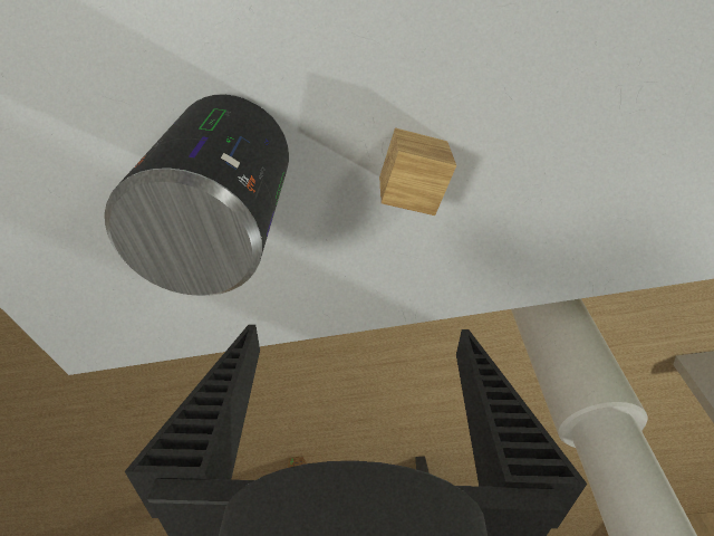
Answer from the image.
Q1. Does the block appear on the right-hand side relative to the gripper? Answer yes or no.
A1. yes

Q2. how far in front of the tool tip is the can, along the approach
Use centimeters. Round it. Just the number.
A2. 6

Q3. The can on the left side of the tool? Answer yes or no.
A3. yes

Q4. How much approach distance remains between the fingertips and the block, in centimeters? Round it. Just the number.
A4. 14

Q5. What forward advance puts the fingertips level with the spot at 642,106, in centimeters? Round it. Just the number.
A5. 17

